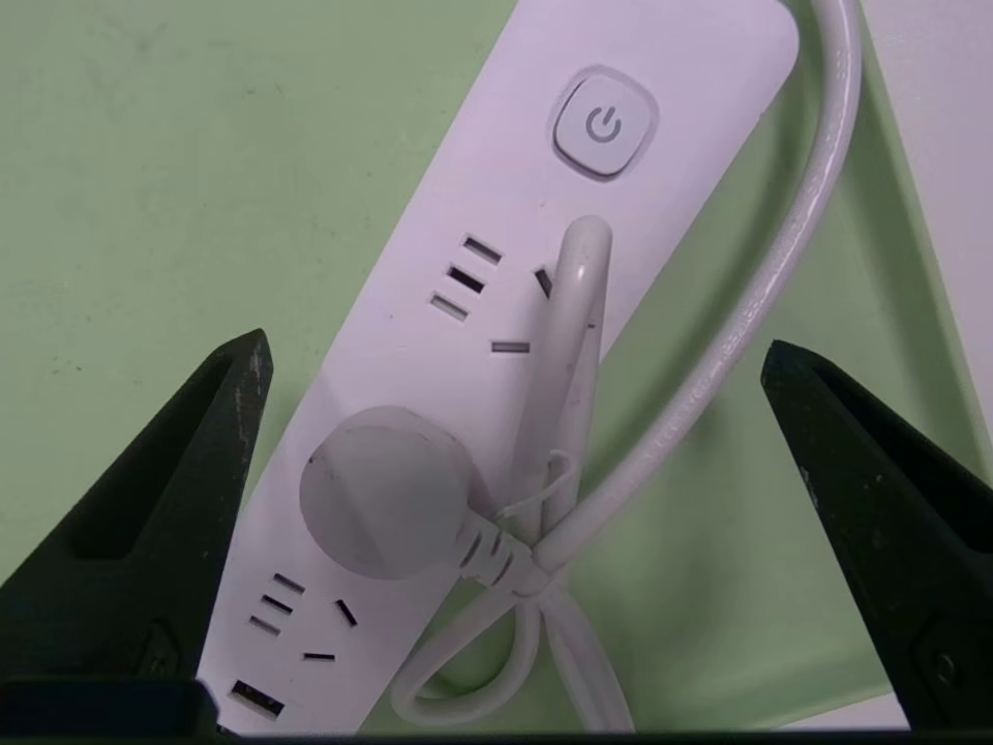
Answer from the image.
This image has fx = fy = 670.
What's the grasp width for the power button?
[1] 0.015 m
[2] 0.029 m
[1]
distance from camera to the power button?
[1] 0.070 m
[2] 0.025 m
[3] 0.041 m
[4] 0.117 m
[4]
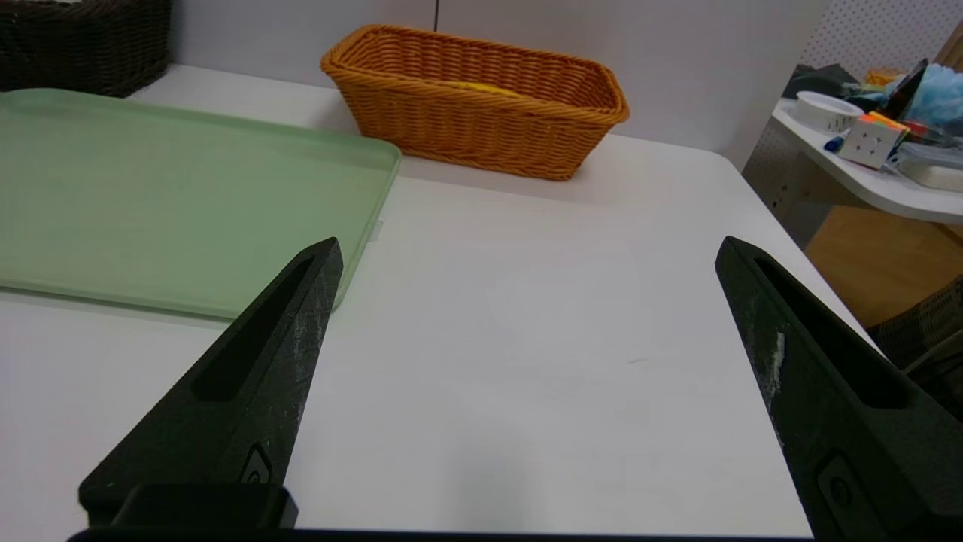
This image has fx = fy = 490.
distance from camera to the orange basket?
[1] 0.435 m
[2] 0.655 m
[1]
